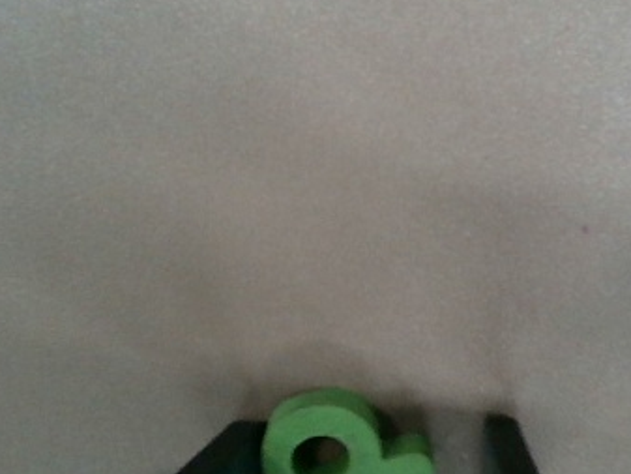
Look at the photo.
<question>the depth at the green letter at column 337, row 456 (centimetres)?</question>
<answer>It's 15.3 cm away.</answer>
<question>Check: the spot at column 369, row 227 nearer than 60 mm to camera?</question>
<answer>No.</answer>
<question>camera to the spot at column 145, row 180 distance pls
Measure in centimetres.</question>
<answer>Its depth is about 14.6 cm.</answer>
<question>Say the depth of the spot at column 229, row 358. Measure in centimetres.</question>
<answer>Looks like 15.3 cm.</answer>
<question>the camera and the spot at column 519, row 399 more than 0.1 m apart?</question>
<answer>Yes.</answer>
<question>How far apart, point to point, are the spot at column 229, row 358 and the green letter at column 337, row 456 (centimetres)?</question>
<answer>approx 3.0 cm</answer>
